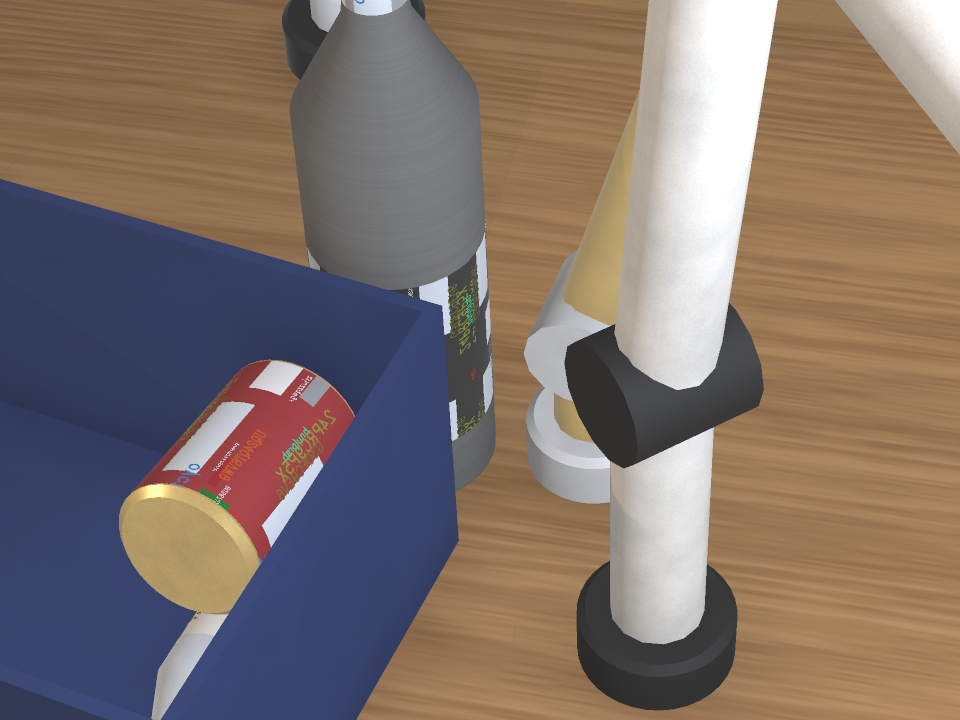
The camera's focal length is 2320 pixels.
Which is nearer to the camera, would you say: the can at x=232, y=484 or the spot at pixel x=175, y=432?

can at x=232, y=484

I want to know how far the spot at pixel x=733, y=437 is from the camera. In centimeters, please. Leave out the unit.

123.2

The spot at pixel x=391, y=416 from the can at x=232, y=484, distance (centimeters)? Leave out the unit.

7.7

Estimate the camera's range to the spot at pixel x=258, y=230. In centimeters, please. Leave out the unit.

135.9

